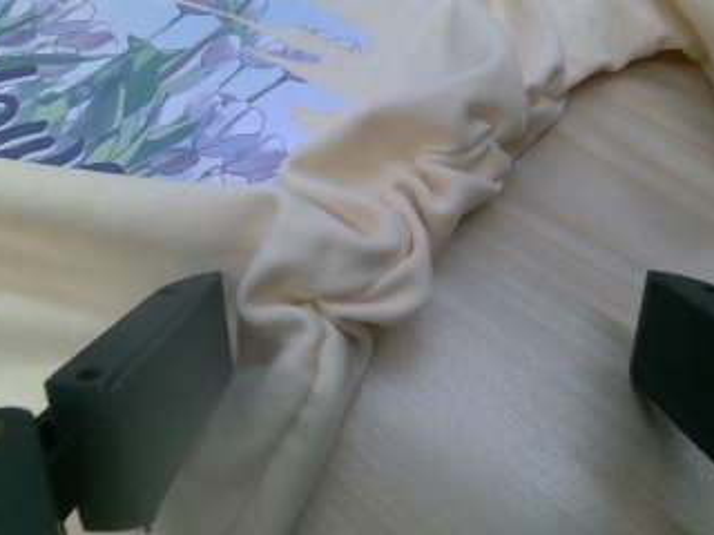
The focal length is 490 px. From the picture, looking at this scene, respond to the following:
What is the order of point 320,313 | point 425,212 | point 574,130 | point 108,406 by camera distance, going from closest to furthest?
1. point 108,406
2. point 320,313
3. point 425,212
4. point 574,130

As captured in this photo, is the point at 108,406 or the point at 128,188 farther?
the point at 128,188

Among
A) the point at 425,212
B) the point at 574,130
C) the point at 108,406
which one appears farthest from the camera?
the point at 574,130

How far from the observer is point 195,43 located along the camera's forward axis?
0.157 meters

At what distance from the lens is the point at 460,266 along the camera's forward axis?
0.114 meters

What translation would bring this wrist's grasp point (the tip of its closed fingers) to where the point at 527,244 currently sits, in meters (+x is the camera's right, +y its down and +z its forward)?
(0.026, -0.012, 0.004)

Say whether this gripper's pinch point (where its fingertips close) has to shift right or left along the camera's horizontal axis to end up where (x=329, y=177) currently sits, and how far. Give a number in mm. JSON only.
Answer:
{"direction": "left", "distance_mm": 21}

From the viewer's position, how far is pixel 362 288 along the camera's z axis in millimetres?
84

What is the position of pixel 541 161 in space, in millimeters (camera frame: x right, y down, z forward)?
(50, -29, 128)

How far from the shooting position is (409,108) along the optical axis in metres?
0.109

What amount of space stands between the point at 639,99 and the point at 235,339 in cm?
13.2

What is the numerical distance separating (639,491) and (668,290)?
4.0 centimetres

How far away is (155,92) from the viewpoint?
0.483 feet

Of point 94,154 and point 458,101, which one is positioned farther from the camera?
point 94,154

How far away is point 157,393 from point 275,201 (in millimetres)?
37

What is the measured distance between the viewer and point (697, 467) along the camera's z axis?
0.088 meters

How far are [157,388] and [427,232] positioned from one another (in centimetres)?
6.5

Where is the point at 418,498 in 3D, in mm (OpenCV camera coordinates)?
(12, 43, 90)

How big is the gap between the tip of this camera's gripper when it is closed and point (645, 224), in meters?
0.059

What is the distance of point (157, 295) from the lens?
77 mm

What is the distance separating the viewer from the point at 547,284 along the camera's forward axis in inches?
4.32

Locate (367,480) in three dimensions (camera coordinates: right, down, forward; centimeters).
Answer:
(0.2, 4.1, 9.2)

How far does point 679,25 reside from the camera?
0.433 ft

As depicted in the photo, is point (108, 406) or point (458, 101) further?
point (458, 101)

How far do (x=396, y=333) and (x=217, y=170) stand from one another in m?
0.065

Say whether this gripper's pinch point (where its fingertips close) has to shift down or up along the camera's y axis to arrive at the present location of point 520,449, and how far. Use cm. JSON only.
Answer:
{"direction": "down", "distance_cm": 2.9}
